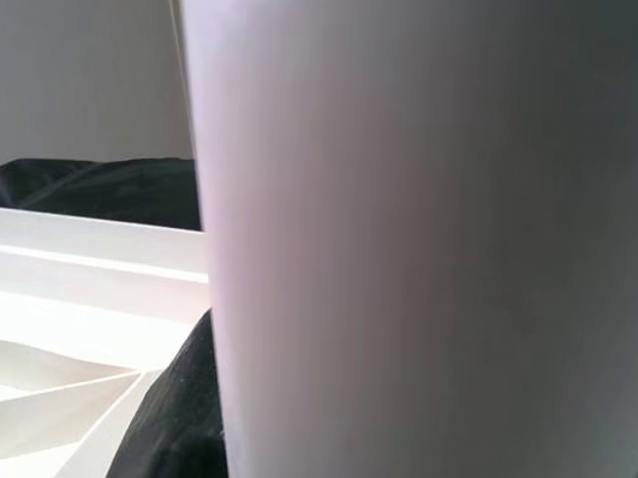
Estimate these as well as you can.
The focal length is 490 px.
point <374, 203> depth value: 48 mm.
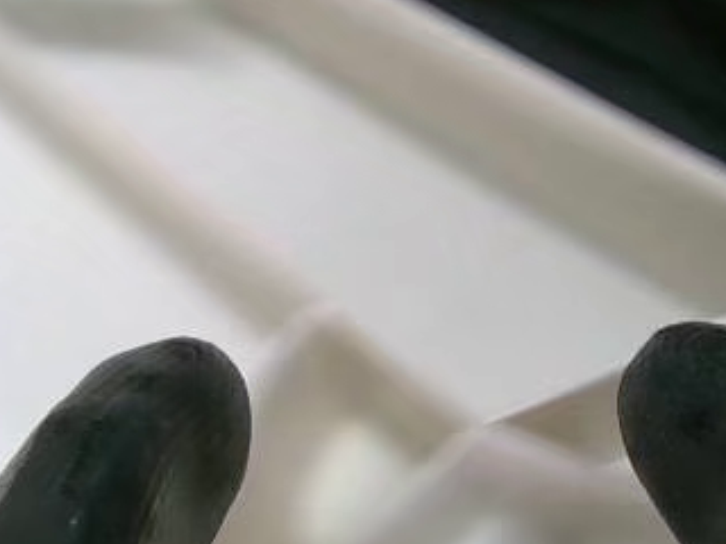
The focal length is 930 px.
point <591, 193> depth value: 151 mm.
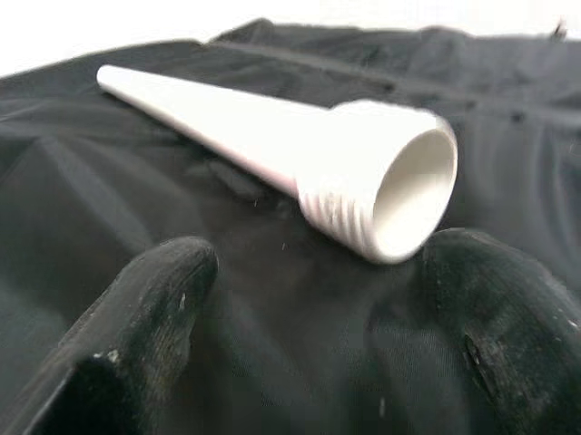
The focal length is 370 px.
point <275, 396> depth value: 88 mm.
